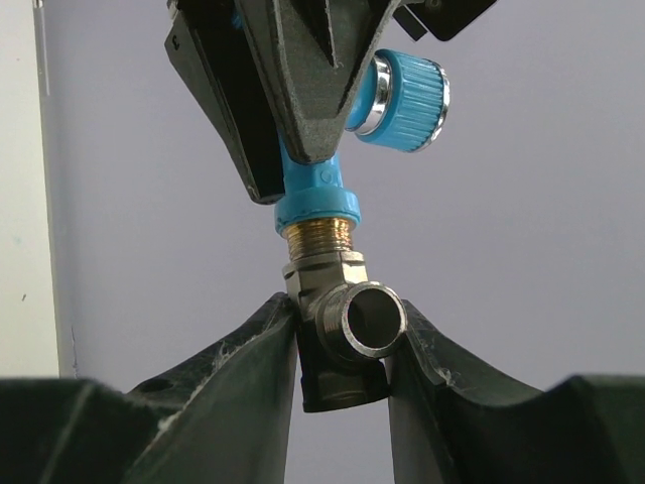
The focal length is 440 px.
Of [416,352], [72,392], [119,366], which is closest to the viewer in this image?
[72,392]

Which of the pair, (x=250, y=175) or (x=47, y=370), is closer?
(x=250, y=175)

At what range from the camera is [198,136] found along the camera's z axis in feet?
2.586

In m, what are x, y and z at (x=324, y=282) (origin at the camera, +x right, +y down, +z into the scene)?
(0.001, 0.011, 0.118)

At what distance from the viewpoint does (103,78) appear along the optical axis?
2.629 ft

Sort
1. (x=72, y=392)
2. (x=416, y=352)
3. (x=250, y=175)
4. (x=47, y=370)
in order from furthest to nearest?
(x=47, y=370) → (x=250, y=175) → (x=416, y=352) → (x=72, y=392)

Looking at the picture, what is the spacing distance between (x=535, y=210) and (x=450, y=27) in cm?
55.6

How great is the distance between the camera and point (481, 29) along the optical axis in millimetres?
746

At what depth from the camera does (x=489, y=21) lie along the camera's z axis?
2.449 feet

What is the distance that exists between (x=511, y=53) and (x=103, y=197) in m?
0.757

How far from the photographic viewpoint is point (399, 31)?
72.6 centimetres

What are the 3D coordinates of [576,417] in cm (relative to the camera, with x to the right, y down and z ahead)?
(2.0, 1.4, 3.2)

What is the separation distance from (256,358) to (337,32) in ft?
0.329

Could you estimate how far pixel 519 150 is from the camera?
714mm

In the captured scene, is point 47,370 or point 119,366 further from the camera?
point 119,366

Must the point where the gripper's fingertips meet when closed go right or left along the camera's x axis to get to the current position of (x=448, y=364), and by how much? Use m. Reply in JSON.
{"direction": "right", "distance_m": 0.019}

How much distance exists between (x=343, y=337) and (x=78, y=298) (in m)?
0.793

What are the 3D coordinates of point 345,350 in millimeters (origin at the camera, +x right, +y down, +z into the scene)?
(5, 25, 102)

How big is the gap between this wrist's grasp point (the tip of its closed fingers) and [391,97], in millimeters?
70

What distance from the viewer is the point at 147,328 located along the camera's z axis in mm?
762

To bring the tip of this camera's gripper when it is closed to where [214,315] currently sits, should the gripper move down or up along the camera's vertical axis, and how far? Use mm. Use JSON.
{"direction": "down", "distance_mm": 108}

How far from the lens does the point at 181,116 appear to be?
2.599ft

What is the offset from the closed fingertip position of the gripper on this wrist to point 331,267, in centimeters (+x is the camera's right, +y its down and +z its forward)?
(-0.4, -1.1, -3.1)

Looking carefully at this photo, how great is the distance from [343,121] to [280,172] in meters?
0.026

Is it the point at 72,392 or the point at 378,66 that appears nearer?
the point at 72,392

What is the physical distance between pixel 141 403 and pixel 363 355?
0.235 ft

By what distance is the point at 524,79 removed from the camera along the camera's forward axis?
727 mm
